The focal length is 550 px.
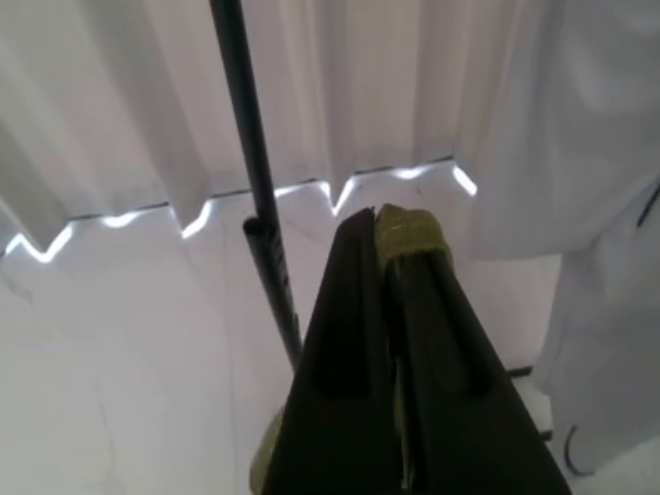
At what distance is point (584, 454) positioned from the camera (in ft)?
2.65

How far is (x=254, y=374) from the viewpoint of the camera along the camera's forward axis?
1.25m

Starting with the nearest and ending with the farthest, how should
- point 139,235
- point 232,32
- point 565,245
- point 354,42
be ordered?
1. point 232,32
2. point 565,245
3. point 354,42
4. point 139,235

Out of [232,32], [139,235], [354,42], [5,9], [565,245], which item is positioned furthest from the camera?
[139,235]

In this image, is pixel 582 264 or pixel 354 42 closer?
pixel 582 264

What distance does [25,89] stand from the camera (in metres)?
1.17

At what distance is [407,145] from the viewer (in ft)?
4.91

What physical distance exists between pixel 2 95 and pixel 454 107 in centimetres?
107.5

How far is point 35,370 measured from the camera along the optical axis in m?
1.29

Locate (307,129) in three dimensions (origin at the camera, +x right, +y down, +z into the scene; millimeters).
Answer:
(-59, -304, 1395)

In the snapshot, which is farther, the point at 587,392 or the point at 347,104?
the point at 347,104

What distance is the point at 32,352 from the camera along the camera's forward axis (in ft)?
4.32

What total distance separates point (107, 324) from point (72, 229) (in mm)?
345

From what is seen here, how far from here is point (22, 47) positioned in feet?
3.54

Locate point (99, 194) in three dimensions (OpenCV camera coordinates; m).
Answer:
(-0.623, -0.143, 1.456)

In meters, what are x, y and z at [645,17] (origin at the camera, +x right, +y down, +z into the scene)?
(0.263, -0.192, 0.444)

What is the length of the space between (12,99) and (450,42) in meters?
1.00

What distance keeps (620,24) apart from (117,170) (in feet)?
4.06

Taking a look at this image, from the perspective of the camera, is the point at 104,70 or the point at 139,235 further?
the point at 139,235

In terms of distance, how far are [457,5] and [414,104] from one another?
26.2 cm

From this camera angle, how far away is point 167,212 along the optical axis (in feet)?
5.04

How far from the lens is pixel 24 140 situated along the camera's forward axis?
1.29 meters

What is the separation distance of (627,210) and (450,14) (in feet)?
2.55
